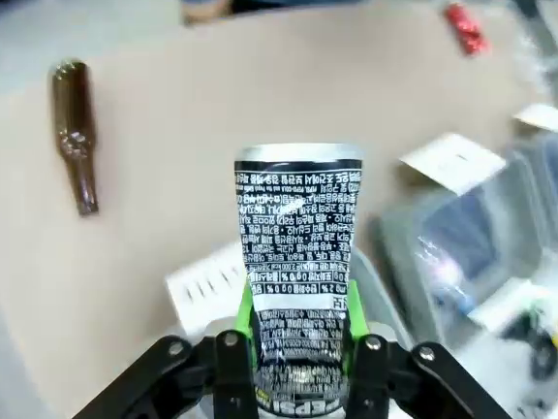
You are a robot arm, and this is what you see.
Question: What depth would a depth sensor at the camera report for pixel column 532, row 97?
Answer: 66.0 cm

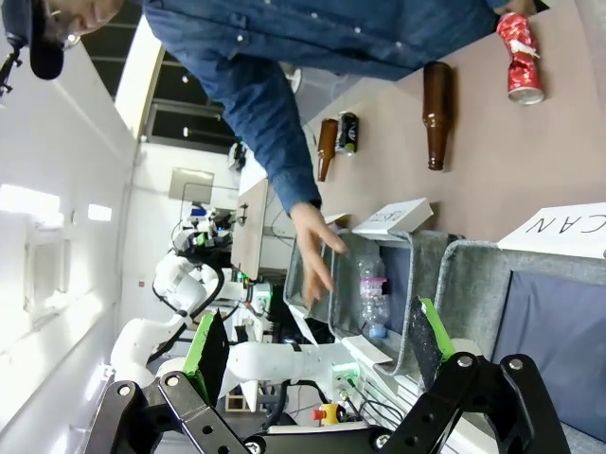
Question: What depth would a depth sensor at the camera report for pixel column 6, row 289?
Answer: 174.9 cm

